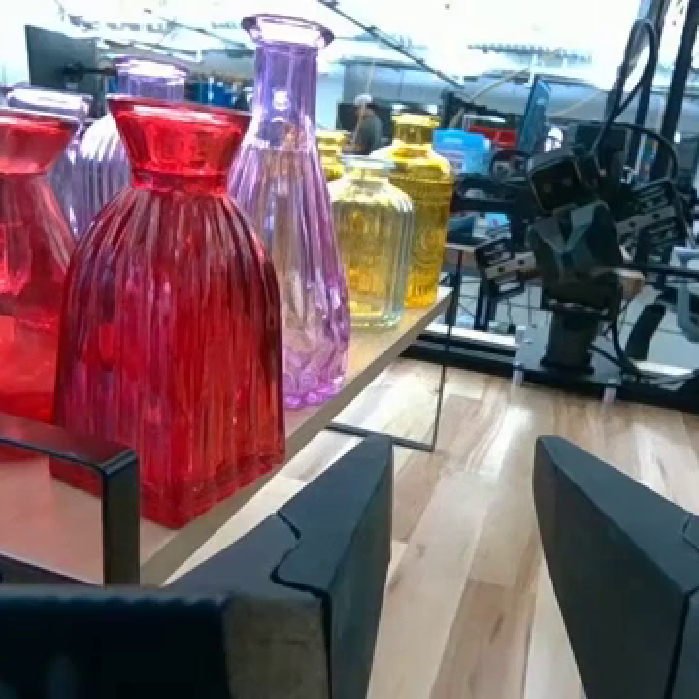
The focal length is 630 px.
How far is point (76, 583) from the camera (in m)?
0.149
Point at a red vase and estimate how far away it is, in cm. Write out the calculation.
Pixel: (167, 358)
Opposite edges: (170, 103), (170, 525)
Apparent span = 525 − 103 = 422 px
True span ≈ 11.2 cm
Distance = focal length × true span ÷ apparent span = 630 × 11.2 ÷ 422 = 16.7 cm
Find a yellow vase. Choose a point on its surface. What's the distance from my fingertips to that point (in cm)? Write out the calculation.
Where the fingertips would meet: at (473, 464), depth ≈ 11.0 cm
Yellow vase: at (422, 175), depth ≈ 39.9 cm
Ahead = object depth − fingertip depth = 39.9 − 11.0 = 28.9 cm
Right of the fingertips ≈ -0.6 cm
Down from the fingertips ≈ -13.2 cm
Straight-line distance = √(ahead² + right² + down²) = √(28.9² + (-0.6)² + (-13.2)²) = 31.8 cm
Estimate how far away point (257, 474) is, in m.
0.201
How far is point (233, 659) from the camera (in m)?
0.035
